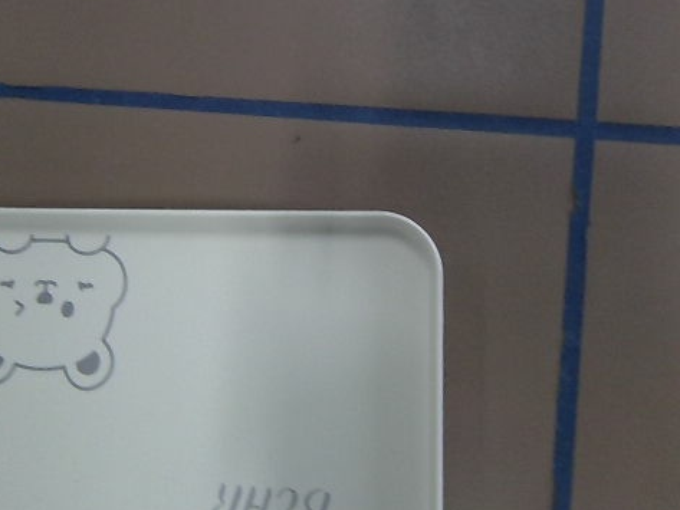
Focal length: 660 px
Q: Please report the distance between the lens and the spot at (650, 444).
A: 0.347 meters, roughly.
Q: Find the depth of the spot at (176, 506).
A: Looks like 0.372 meters.
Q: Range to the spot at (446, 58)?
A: Close to 0.381 meters.
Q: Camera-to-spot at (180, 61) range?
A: I'd say 0.401 meters.
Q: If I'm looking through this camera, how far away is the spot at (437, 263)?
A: Roughly 0.361 meters from the viewpoint.
